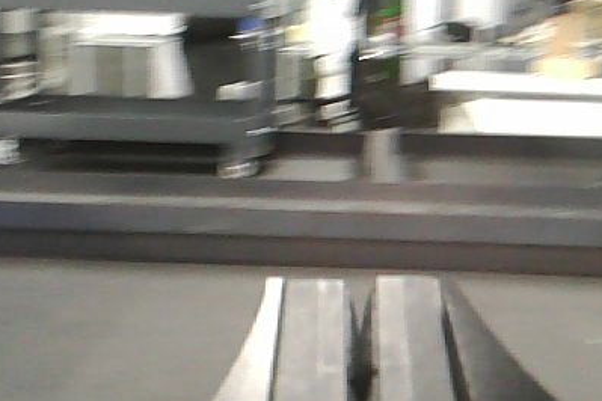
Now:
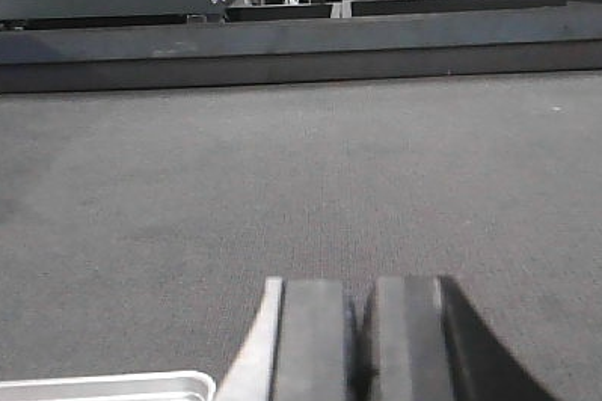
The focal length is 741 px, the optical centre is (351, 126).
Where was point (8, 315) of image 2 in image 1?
out of view
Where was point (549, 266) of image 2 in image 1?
out of view
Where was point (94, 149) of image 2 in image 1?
[119, 358]
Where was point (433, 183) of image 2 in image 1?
out of view
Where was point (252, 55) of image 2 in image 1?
[287, 236]
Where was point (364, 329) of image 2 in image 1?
on the gripper
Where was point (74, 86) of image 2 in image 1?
[108, 255]
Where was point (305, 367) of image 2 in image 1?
moved
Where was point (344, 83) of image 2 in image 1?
[378, 274]
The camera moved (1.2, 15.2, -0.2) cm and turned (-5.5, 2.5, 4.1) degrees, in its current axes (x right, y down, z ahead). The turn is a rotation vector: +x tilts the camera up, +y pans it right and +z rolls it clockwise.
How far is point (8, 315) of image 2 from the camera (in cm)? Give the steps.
Same point in image 1: out of view, so can't triangulate
Depth by eye ~ 45.8 cm
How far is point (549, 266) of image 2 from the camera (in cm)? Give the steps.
Same point in image 1: out of view, so can't triangulate
Depth by eye ~ 48.6 cm
